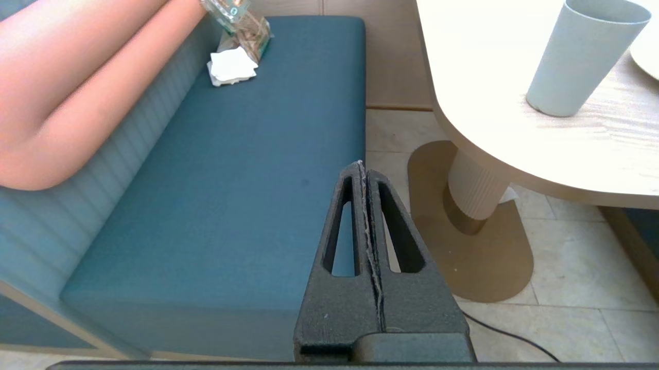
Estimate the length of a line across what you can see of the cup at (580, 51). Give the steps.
True size ≈ 7.4 cm
Opposite edges: (553, 30), (608, 73)
Size in pixels = sqrt((608 - 553)^2 + (73 - 30)^2) = 70 px
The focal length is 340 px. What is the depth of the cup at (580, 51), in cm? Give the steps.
Distance from the camera = focal length * true size / size in pixels = 340 * 7.4 / 70 = 35.9 cm
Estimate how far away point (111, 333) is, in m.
0.72
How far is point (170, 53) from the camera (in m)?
0.83
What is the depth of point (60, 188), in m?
0.60
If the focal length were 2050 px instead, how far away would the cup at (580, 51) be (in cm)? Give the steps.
Distance from the camera = focal length * true size / size in pixels = 2050 * 7.4 / 70 = 216.7 cm
